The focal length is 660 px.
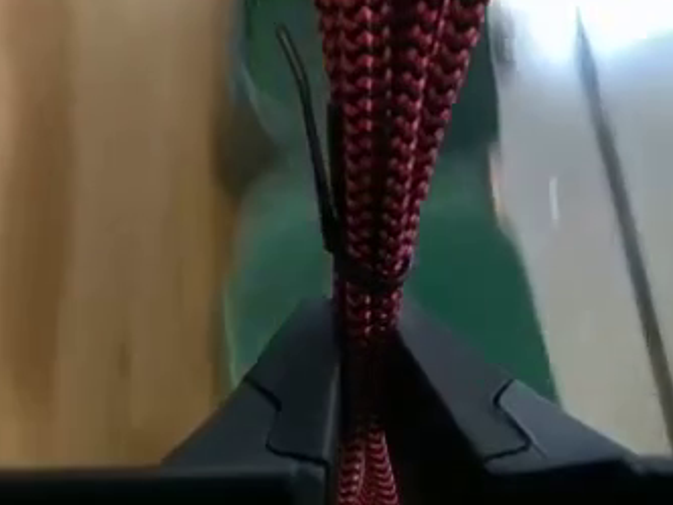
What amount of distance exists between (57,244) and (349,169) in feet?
1.22

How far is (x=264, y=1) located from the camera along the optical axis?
20.96 inches

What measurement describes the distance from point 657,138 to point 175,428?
2195 mm

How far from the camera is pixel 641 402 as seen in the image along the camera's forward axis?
5.975 feet

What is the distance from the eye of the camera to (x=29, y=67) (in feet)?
1.41

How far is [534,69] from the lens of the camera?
2058 mm

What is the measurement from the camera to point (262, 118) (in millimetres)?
387

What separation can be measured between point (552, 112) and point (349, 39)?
2113mm

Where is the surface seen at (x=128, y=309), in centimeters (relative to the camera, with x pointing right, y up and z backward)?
(-13.3, -3.6, -41.6)

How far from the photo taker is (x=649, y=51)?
7.661 ft

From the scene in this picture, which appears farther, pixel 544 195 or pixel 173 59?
pixel 544 195

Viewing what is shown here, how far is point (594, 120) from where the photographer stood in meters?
2.11

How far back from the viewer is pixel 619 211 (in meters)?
2.02

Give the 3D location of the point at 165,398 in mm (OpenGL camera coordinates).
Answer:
(-107, -90, -410)

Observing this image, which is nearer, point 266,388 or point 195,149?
point 266,388

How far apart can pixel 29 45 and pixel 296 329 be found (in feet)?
1.41

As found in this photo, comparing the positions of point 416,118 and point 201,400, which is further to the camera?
point 201,400

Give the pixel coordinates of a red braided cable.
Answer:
(376, 27)
